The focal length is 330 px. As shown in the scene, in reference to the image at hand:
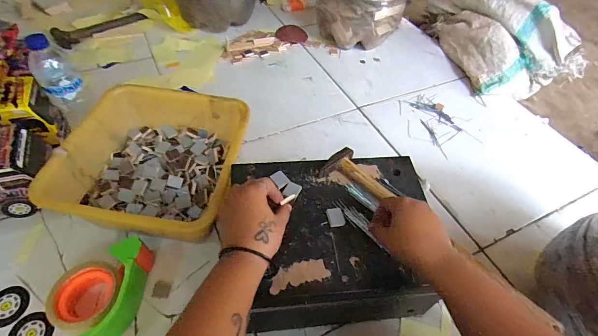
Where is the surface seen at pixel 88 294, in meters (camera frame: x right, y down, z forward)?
(-0.311, 0.188, 0.495)

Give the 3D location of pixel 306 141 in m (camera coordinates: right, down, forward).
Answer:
(0.016, -0.057, 0.724)

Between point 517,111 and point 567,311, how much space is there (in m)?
0.555

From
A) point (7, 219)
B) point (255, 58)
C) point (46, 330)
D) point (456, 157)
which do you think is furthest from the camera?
point (255, 58)

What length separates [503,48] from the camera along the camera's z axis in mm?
869

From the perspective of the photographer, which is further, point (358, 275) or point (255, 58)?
point (255, 58)

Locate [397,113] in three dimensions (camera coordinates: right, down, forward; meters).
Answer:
(0.233, -0.130, 0.794)

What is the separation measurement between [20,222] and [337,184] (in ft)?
1.808

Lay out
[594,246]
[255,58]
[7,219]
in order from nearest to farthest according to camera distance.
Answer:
[594,246] → [7,219] → [255,58]

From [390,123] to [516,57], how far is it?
0.411 meters

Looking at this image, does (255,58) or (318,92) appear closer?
(318,92)

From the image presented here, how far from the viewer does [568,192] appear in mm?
667

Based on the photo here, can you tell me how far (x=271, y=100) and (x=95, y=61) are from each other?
48.2 cm

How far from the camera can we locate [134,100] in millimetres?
636

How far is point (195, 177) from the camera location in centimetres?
57.7

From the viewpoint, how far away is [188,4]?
95.1cm

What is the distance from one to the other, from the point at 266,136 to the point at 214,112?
143 mm

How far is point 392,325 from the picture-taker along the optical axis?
1.626 feet

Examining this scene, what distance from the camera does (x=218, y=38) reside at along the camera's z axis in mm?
952

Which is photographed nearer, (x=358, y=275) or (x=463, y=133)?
(x=358, y=275)

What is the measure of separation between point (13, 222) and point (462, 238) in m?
0.784

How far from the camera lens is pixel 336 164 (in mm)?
501

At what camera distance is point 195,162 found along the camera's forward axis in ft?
1.980
